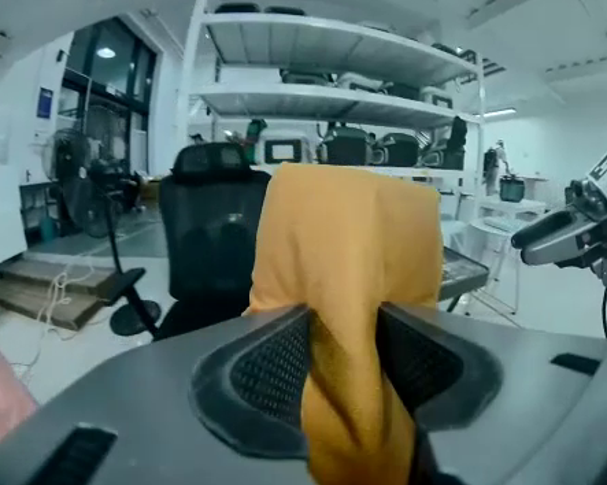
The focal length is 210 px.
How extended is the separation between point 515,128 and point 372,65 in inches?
190.09

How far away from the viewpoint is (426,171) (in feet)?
3.536

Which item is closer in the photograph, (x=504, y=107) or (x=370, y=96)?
(x=370, y=96)

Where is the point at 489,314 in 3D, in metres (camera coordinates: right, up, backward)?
(1.342, -0.612, -1.165)

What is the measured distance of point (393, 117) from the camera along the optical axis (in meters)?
1.234

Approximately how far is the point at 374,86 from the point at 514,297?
6.829ft

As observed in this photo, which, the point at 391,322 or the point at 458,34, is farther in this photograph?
the point at 458,34

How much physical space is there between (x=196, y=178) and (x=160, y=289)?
1.391m

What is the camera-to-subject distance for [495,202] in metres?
1.471

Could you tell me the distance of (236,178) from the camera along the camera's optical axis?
2.973 feet

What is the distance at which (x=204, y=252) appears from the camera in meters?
0.897

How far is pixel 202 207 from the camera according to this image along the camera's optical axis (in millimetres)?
884

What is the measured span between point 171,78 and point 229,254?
7.323 meters

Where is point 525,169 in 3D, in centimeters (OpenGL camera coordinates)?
(491.1, 143.2, -280.3)

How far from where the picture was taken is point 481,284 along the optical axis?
0.611 meters

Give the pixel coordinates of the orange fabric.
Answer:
(344,250)

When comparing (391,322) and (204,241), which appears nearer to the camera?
(391,322)

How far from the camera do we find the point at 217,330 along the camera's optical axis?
0.076 meters
